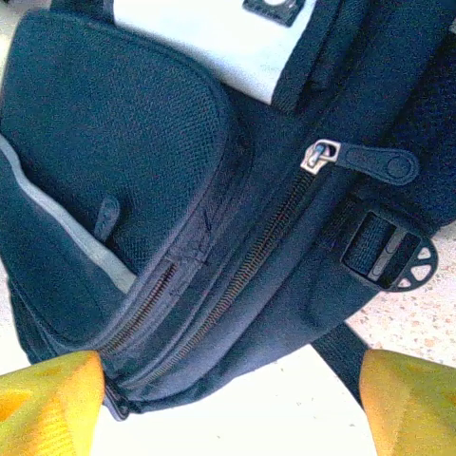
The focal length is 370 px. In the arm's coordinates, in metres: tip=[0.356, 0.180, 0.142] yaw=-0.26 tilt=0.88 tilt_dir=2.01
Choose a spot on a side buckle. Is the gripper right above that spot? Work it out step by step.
Side buckle: at (390, 256)
Where the gripper would land: (385, 329)
Offset right in the image ≈ 0.018 m
Offset up in the image ≈ 0.034 m
Image right, in the arm's axes = (cos(yaw), sin(yaw)) = (cos(-0.26), sin(-0.26)) = (0.966, -0.257)
Image up, in the arm's axes = (-sin(yaw), cos(yaw)) = (0.257, 0.966)
Move = offset right * image right + offset up * image up = 0.018 * (0.966, -0.257) + 0.034 * (0.257, 0.966) = (0.026, 0.028) m
Target = tip + move = (0.356, 0.180) + (0.026, 0.028) = (0.382, 0.208) m
Length of the move = sqrt(0.026^2 + 0.028^2) = 0.038 m
Lined up (within 0.02 m)? 0.038 >= 0.02, so no
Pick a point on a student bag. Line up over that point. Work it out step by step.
Student bag: at (158, 190)
Where the gripper would land: (385, 329)
Offset right in the image ≈ -0.061 m
Offset up in the image ≈ 0.065 m
Image right, in the arm's axes = (cos(yaw), sin(yaw)) = (cos(-0.26), sin(-0.26)) = (0.966, -0.257)
Image up, in the arm's axes = (-sin(yaw), cos(yaw)) = (0.257, 0.966)
Move = offset right * image right + offset up * image up = -0.061 * (0.966, -0.257) + 0.065 * (0.257, 0.966) = (-0.042, 0.078) m
Target = tip + move = (0.356, 0.180) + (-0.042, 0.078) = (0.314, 0.258) m
Length of the move = sqrt((-0.042)^2 + 0.078^2) = 0.089 m
Lined up before the move (within 0.02 m)? 0.089 >= 0.02, so no
